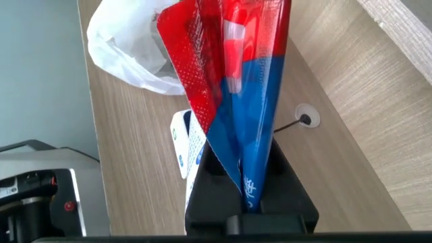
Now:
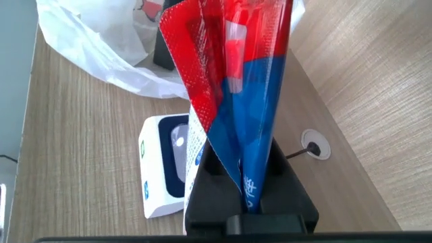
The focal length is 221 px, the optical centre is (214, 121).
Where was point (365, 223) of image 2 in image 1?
[347, 173]
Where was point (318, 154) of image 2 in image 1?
[309, 124]
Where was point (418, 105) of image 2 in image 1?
[385, 78]
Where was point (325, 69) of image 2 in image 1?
[315, 49]
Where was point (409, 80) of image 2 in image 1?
[379, 57]
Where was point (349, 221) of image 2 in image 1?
[333, 172]
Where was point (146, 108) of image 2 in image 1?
[171, 104]
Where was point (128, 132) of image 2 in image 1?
[162, 123]
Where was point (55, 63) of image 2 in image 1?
[103, 78]
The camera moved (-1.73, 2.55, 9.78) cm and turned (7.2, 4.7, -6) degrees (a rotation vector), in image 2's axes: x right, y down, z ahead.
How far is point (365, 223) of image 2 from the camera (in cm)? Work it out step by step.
Same point in image 1: (347, 173)
Lens distortion: small
Corrected for the turn = (347, 173) rotated by (-7.2, -4.7, 6) degrees = (321, 213)
Shift in x = 321 − 365 = -44 px
Pixels from centre = 321 − 214 = 107 px
Depth = (focal length × move right − pixels from centre × move ahead) / shift = (221 × (-1.73) − 107 × 9.78) / (-44) = (-382.33 − 1046.46) / (-44) = -1428.79 / (-44) = 32.5 cm
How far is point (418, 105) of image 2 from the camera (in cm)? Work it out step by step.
Same point in image 1: (385, 78)
Lens distortion: small
Corrected for the turn = (385, 78) rotated by (-7.2, -4.7, 6) degrees = (358, 124)
Shift in x = 358 − 418 = -60 px
Pixels from centre = 358 − 214 = 144 px
Depth = (focal length × move right − pixels from centre × move ahead) / shift = (221 × (-1.73) − 144 × 9.78) / (-60) = (-382.33 − 1408.32) / (-60) = -1790.65 / (-60) = 29.8 cm
